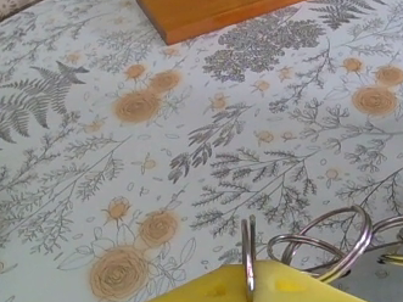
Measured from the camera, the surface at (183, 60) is 49.6 cm away.
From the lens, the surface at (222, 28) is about 52.9 cm away.
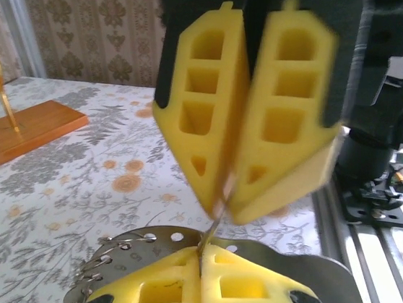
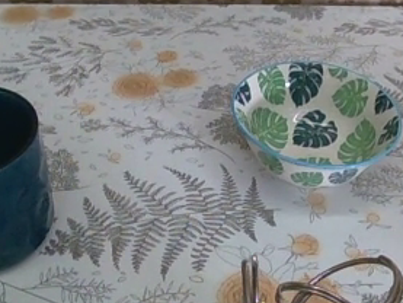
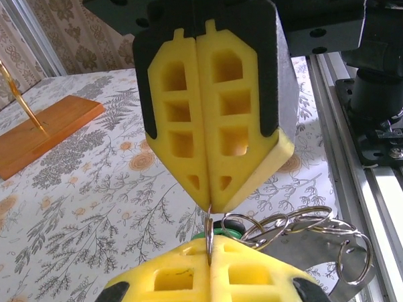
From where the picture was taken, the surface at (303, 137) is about 36.1 cm away.
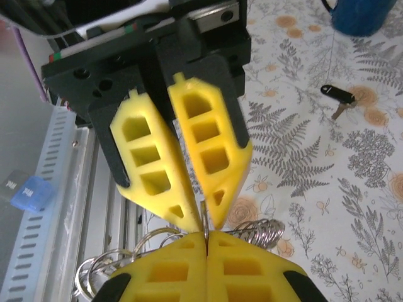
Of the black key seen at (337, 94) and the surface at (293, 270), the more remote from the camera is the black key seen at (337, 94).
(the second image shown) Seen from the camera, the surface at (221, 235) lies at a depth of 32.4 cm.
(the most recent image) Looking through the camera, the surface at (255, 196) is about 29.1 cm away.
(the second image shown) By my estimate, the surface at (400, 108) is 31.2 cm from the camera.
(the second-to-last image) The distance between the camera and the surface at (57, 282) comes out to 26.7 cm.
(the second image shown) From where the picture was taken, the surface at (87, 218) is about 33.9 cm away.
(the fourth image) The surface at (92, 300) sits 24.6 cm from the camera.
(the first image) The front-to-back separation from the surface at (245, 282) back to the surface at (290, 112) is 33.7 cm.
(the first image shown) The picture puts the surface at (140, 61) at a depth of 50.4 cm.
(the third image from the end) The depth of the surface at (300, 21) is 61.2 cm.
